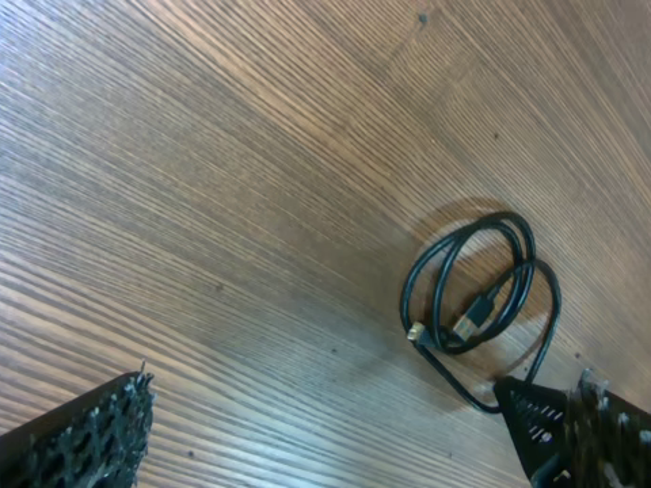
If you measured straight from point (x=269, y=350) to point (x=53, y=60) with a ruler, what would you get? 0.176 m
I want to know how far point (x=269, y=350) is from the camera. 0.266 m
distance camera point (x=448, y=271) 0.278 m
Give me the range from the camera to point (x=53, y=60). 0.191 m
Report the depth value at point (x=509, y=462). 0.377 m
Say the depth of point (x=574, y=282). 0.327 m
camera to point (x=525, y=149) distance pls 0.273 m
